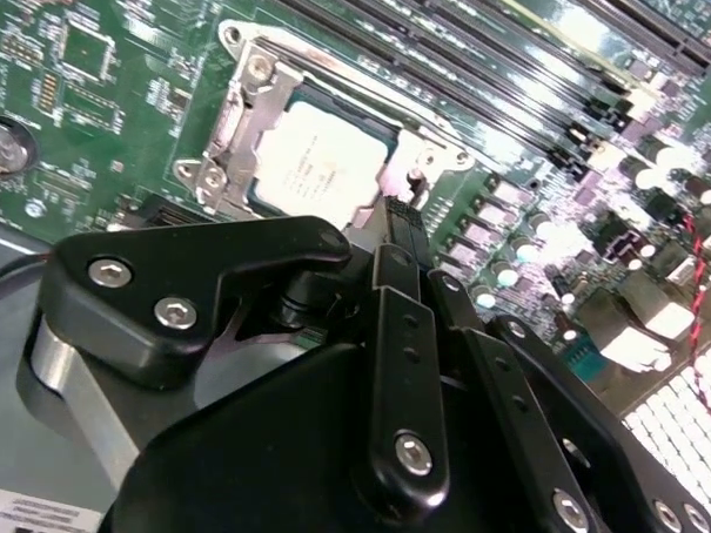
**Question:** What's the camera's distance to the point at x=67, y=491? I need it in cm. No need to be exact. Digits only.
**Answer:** 14

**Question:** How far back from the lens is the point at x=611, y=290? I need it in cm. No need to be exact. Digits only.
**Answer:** 21

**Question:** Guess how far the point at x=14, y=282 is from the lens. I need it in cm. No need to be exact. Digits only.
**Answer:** 16

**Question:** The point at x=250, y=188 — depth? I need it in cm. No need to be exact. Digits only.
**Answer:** 18

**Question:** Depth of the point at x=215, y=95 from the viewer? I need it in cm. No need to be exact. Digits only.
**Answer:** 17

